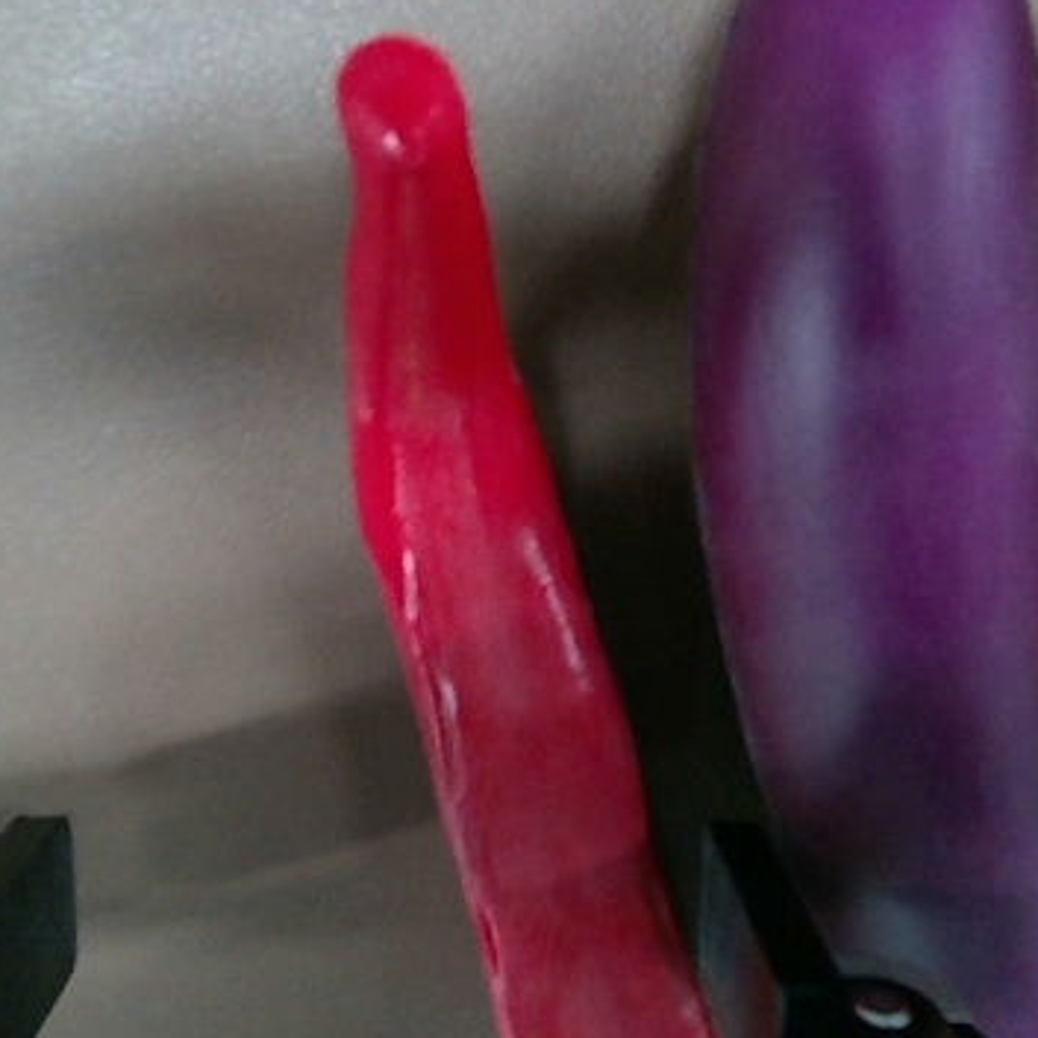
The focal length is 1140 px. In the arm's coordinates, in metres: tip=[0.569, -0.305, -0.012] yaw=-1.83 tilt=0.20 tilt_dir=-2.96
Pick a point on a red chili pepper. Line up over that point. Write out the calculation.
Red chili pepper: at (601, 1010)
Going straight down, the gripper lands at: (390, 852)
Gap right in the picture ~ 0.027 m
Gap up in the picture ~ -0.011 m
Picture right, in the arm's axes = (cos(yaw), sin(yaw)) = (cos(-1.83), sin(-1.83)) = (-0.256, -0.967)
Picture up, in the arm's axes = (-sin(yaw), cos(yaw)) = (0.967, -0.256)
Move = gap right * picture right + gap up * picture up = 0.027 * (-0.256, -0.967) + (-0.011) * (0.967, -0.256) = (-0.018, -0.023) m
Goal = tip + move = (0.569, -0.305) + (-0.018, -0.023) = (0.551, -0.328) m
Distance to move = sqrt((-0.018)**2 + (-0.023)**2) = 0.029 m
Lined up before the move (within 0.02 m)? 0.029 >= 0.02, so no
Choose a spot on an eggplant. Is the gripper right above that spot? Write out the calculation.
Eggplant: at (874, 216)
Going straight down, the gripper lands at: (390, 852)
Gap right in the picture ~ 0.049 m
Gap up in the picture ~ 0.093 m
Picture right, in the arm's axes = (cos(yaw), sin(yaw)) = (cos(-1.83), sin(-1.83)) = (-0.256, -0.967)
Picture up, in the arm's axes = (-sin(yaw), cos(yaw)) = (0.967, -0.256)
Move = gap right * picture right + gap up * picture up = 0.049 * (-0.256, -0.967) + 0.093 * (0.967, -0.256) = (0.077, -0.071) m
Goal = tip + move = (0.569, -0.305) + (0.077, -0.071) = (0.646, -0.376) m
Distance to move = sqrt(0.077**2 + (-0.071)**2) = 0.105 m
Lined up (within 0.02 m)? 0.105 >= 0.02, so no
